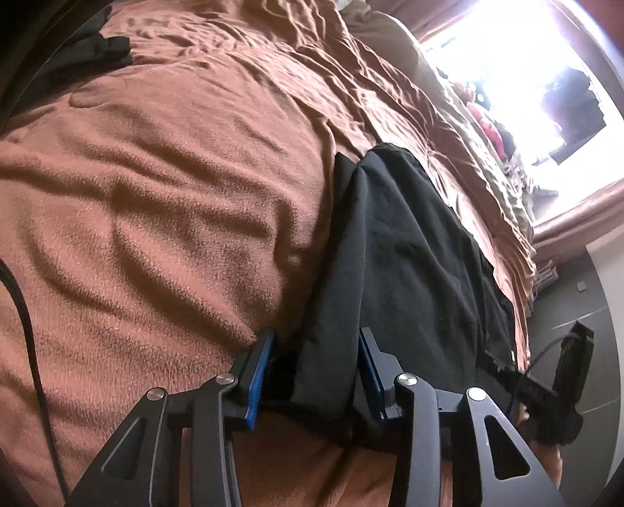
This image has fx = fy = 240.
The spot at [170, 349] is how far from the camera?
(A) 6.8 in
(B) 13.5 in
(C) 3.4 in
C

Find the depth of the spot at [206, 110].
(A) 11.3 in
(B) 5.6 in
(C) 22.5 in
B

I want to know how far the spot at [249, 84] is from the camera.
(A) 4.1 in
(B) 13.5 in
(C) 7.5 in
C

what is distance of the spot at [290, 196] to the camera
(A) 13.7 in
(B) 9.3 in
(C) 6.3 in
C

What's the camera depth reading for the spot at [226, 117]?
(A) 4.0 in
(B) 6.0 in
B

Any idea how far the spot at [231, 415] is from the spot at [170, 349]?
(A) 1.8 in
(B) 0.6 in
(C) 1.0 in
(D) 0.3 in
A

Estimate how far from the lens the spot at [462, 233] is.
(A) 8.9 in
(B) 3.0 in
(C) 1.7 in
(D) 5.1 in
A

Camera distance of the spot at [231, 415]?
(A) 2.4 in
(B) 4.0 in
A

